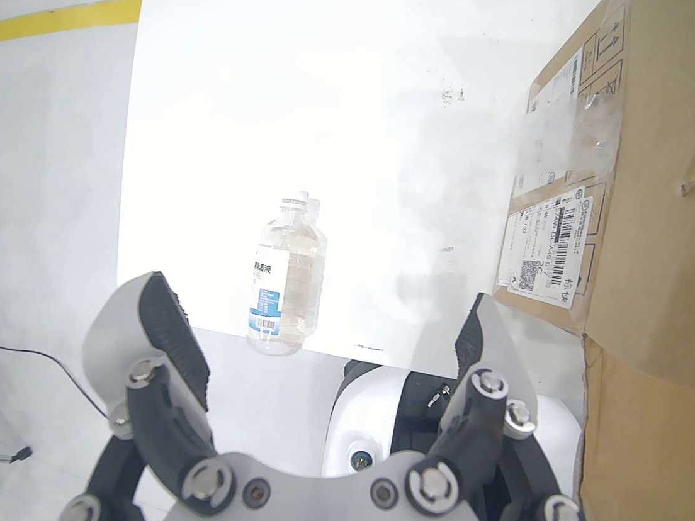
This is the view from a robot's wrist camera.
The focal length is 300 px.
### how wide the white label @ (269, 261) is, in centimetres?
3.4 centimetres

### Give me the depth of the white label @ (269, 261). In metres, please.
0.312 metres

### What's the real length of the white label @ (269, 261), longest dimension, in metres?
0.089 metres

